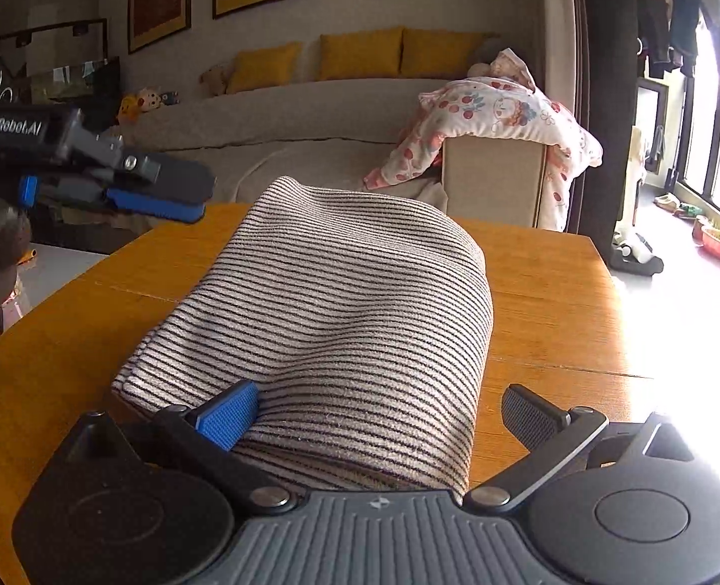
1. What distance separates the wooden bench at (549, 286) from the camera, in centimeters? Tell me briefly.
Estimated at 31cm.
2. Is it the case that the flower-printed blanket at (500, 110) is closer to the camera than the point at (349, 29)?
yes
3. Depth-wise, which is further back, the beige sofa at (294, 115) or the striped garment at (335, 311)? Answer in a sentence.
It would be the beige sofa.
